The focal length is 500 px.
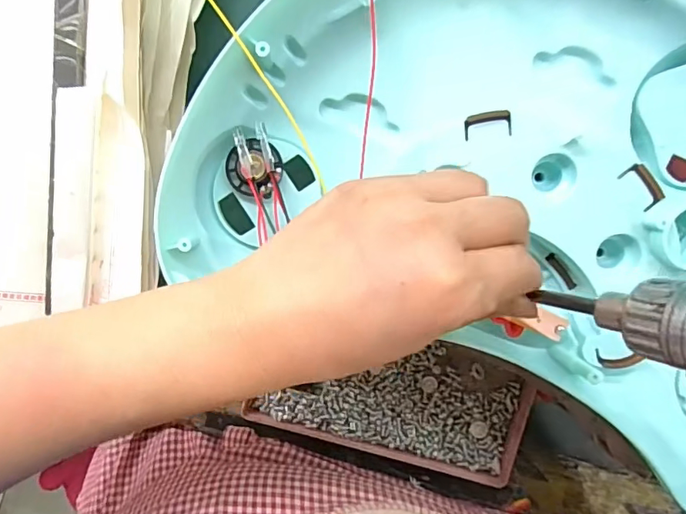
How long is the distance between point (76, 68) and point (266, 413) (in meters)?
0.23

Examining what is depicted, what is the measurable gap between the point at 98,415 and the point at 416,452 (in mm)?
198

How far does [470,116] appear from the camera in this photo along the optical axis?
0.817 feet

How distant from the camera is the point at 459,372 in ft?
1.01

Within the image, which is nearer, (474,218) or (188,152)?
(474,218)

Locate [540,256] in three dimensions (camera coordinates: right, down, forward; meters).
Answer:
(0.102, 0.000, 0.280)

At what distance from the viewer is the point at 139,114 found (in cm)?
25.9

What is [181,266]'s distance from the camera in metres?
0.23

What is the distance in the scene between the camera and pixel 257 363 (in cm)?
17.8

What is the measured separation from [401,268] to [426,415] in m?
0.18

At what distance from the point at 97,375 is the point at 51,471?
0.44 m

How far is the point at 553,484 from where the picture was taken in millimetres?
323

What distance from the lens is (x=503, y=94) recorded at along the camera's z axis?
0.25m

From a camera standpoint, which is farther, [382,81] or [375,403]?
[375,403]

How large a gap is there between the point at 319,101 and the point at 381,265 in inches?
4.71

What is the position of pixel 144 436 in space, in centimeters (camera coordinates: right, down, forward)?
(-13.6, 12.3, 32.4)

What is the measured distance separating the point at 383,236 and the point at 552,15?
0.16 meters

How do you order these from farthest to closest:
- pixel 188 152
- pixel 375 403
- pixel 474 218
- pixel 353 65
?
pixel 375 403 → pixel 353 65 → pixel 188 152 → pixel 474 218

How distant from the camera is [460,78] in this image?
246 mm

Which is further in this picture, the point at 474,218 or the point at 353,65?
the point at 353,65

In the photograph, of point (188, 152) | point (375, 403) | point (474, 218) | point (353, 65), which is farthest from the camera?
point (375, 403)

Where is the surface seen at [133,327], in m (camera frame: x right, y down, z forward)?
(-0.076, 0.025, 0.171)

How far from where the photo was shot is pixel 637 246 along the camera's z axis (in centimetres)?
26.4
